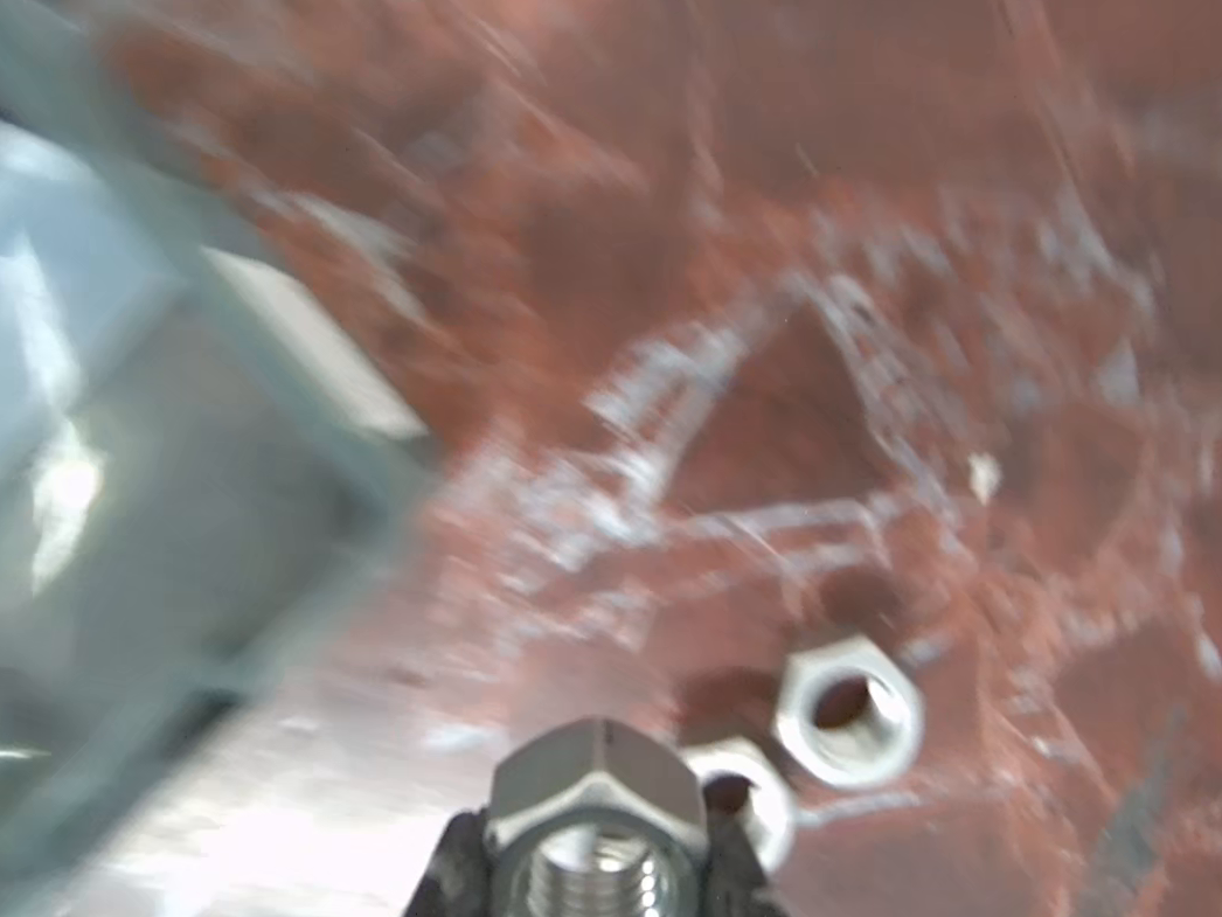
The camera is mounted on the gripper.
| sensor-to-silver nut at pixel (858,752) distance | 14.6 centimetres |
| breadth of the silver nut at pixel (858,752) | 2.5 centimetres |
